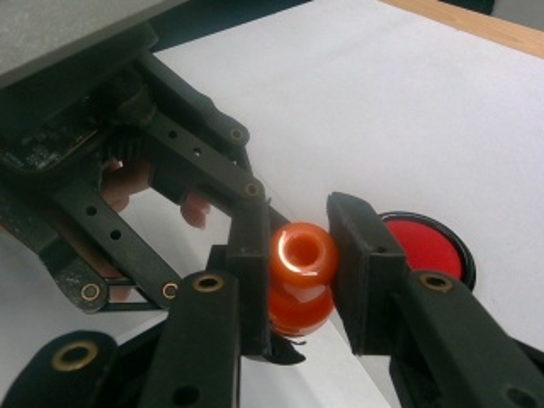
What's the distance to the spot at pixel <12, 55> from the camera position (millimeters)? 81 millimeters
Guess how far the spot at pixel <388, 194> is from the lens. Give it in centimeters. 25.2 centimeters
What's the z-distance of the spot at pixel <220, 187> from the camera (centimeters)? 14.0 centimeters
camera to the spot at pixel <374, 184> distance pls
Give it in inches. 10.2 inches
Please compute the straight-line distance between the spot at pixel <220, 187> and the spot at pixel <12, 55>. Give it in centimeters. 7.5 centimeters
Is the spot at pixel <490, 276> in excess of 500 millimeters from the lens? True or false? false
